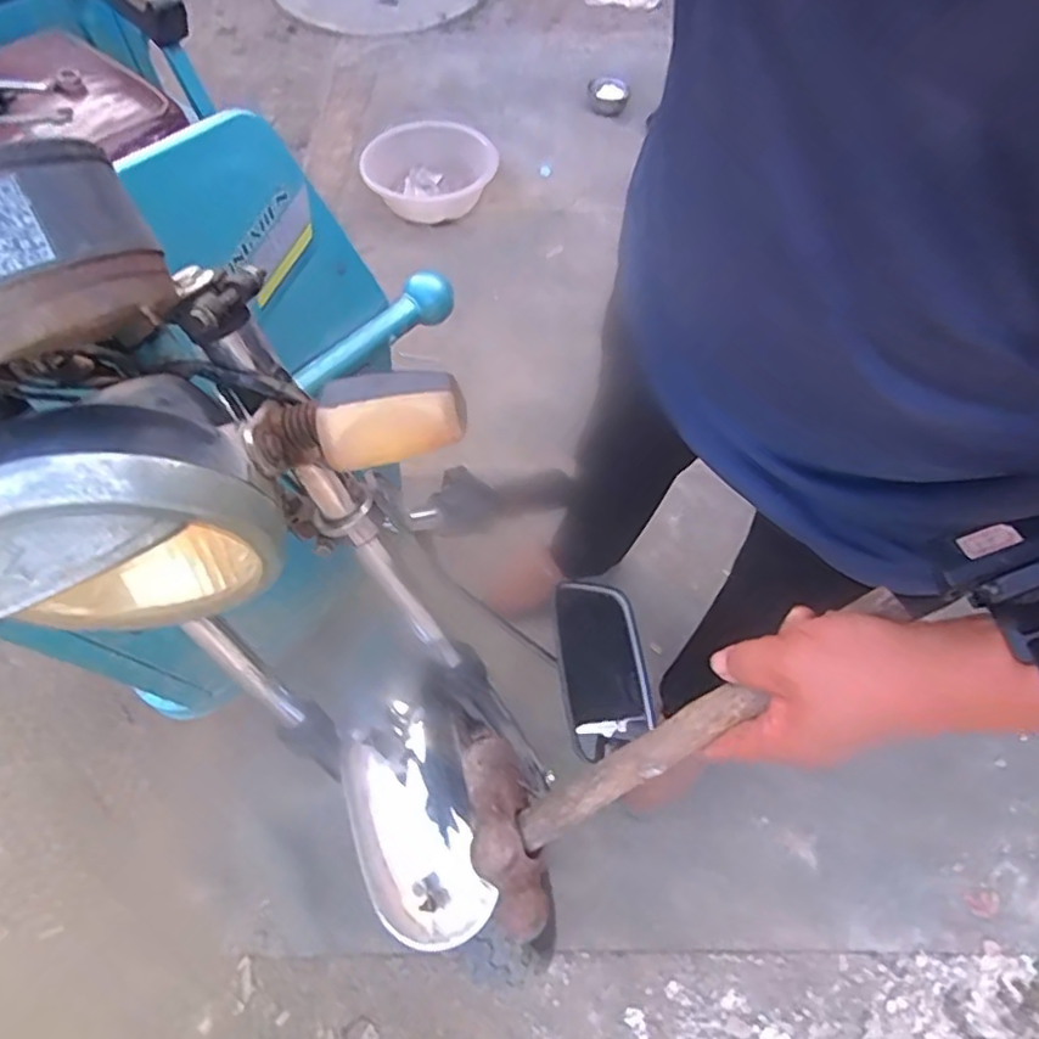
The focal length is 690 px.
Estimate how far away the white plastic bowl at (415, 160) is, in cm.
171.7
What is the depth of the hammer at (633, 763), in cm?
42.2
